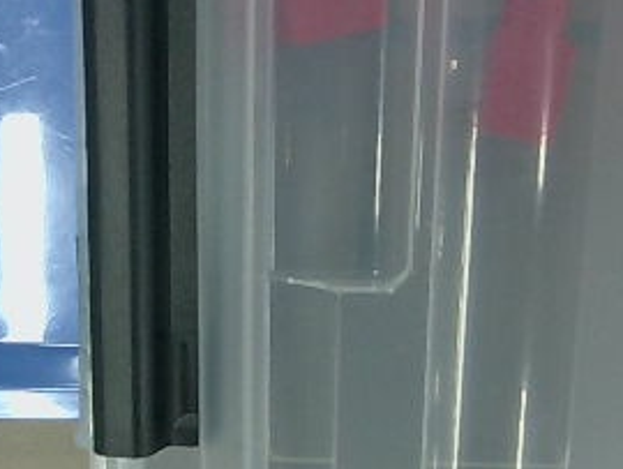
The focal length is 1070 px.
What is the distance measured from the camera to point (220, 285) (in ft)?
0.875

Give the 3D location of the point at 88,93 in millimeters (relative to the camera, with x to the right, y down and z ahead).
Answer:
(-53, -33, 255)

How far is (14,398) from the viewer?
1.375 ft

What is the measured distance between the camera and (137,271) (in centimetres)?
26.0

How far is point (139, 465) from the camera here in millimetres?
271

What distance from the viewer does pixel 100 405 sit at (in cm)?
26.5

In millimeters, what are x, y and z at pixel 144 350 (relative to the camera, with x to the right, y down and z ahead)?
(-42, 29, 263)

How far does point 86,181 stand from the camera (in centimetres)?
25.8

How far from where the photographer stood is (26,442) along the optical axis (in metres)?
0.447

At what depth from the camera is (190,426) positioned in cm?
27.1

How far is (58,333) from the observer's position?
1.443 ft

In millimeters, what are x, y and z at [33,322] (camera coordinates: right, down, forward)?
(-116, 36, 439)
